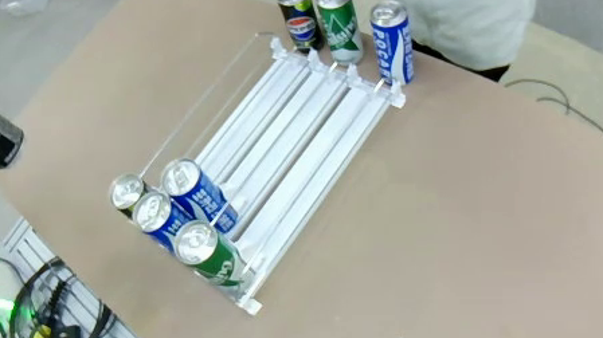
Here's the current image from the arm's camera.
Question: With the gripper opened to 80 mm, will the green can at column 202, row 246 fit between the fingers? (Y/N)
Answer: Y

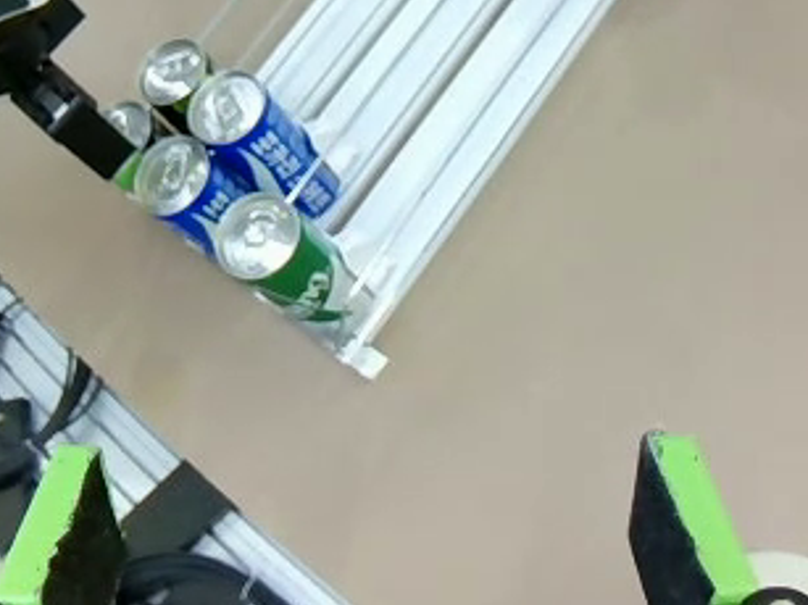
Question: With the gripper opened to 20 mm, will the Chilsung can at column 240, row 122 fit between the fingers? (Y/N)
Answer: N

